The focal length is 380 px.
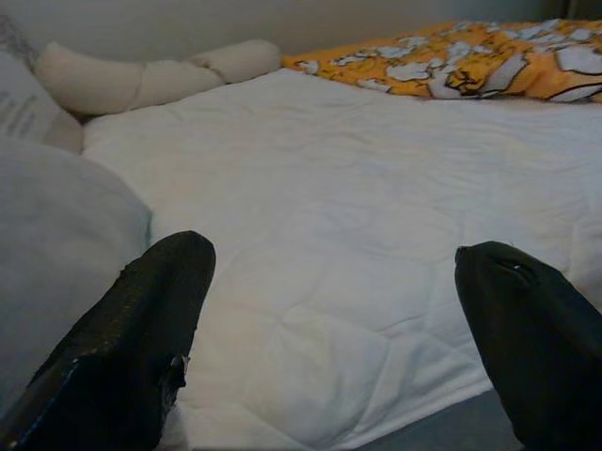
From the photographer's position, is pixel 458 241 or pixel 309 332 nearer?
pixel 309 332

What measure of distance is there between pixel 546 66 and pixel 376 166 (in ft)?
1.410

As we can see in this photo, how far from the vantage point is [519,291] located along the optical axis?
0.245 ft

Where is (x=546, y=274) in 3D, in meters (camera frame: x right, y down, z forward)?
(0.047, 0.009, 0.075)

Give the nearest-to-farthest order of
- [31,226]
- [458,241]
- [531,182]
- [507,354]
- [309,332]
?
[507,354], [31,226], [309,332], [458,241], [531,182]

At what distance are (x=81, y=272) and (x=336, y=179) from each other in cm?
41.2

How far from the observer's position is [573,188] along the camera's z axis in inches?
21.14

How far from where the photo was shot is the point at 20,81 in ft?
2.818

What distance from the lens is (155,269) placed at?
0.077 meters

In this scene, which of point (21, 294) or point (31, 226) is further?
point (31, 226)

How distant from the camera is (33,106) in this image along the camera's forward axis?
0.843 metres

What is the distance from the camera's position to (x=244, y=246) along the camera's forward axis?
0.506m

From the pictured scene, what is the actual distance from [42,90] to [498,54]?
1210 millimetres

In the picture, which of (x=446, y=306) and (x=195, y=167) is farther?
(x=195, y=167)

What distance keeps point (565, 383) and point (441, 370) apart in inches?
14.30

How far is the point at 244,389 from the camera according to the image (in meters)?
0.351

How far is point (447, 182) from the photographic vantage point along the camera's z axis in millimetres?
582

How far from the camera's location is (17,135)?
693 millimetres

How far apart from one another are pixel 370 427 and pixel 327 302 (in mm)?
126

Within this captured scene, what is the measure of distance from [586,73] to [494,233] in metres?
0.480

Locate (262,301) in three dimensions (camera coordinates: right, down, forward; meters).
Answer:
(-0.046, 0.082, 0.421)

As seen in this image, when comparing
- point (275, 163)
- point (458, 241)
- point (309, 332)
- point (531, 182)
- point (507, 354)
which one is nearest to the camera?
point (507, 354)

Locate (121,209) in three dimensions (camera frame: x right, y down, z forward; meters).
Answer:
(-0.224, -0.020, 0.469)
